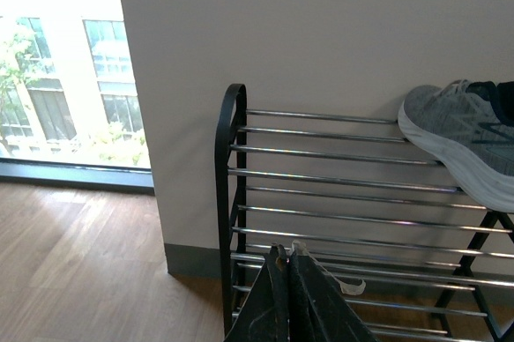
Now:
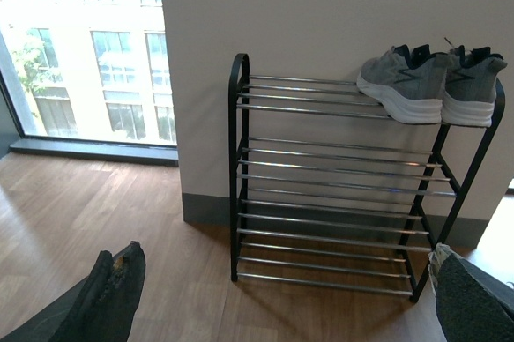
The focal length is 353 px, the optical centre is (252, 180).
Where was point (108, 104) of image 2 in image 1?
[102, 95]
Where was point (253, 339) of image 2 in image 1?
out of view
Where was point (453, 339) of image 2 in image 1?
on the gripper
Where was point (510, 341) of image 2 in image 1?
on the gripper
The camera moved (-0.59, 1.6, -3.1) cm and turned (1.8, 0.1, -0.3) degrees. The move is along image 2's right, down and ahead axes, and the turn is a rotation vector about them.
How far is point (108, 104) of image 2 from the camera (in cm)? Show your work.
Match in image 1: (102, 95)
Lens distortion: small
Without the rotation = (102, 95) rotated by (-1.8, -0.1, 0.3) degrees = (103, 106)
Parallax in x = 103 − 108 = -5 px, too small to triangulate
Depth ≈ 140.9 cm
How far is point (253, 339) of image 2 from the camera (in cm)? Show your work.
Match in image 1: out of view, so can't triangulate
Depth ≈ 77.9 cm
